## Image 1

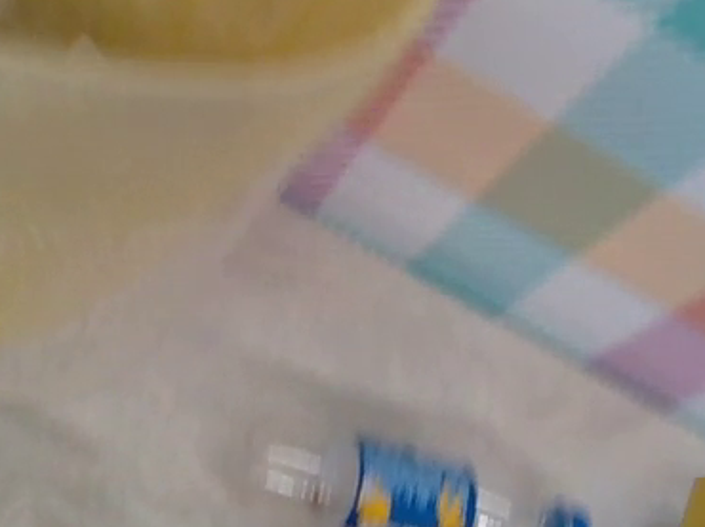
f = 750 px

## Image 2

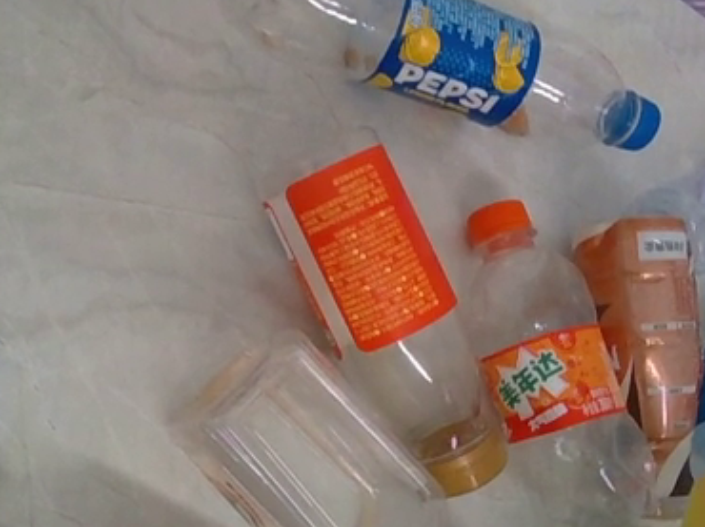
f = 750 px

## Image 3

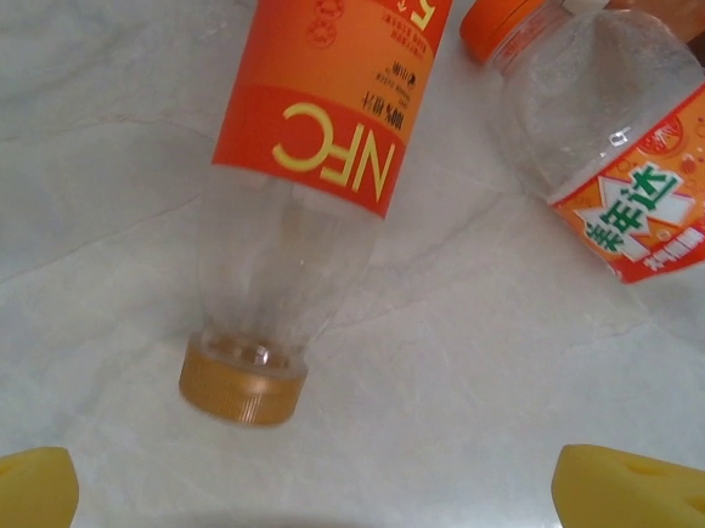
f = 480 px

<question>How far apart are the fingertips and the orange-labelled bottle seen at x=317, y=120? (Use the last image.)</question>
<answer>~86 millimeters</answer>
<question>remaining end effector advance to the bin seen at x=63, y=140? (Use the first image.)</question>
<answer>~117 millimeters</answer>
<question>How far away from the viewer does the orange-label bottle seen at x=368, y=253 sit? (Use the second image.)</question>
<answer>~298 millimeters</answer>
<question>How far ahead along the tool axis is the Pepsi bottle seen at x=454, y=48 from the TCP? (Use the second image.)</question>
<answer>~284 millimeters</answer>
